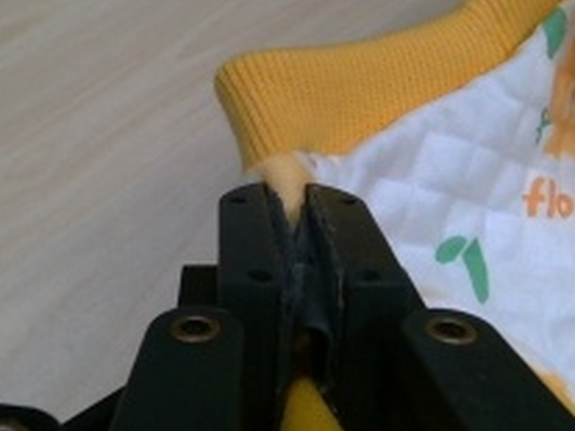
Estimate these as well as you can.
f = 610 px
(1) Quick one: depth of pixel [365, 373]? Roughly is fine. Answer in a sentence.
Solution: Its depth is about 8 centimeters.
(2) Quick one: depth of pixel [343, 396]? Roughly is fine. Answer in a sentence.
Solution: Its depth is about 8 centimeters.
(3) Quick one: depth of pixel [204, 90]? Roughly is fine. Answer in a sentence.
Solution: Its depth is about 24 centimeters.
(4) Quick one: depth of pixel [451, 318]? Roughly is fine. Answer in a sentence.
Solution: Its depth is about 7 centimeters.
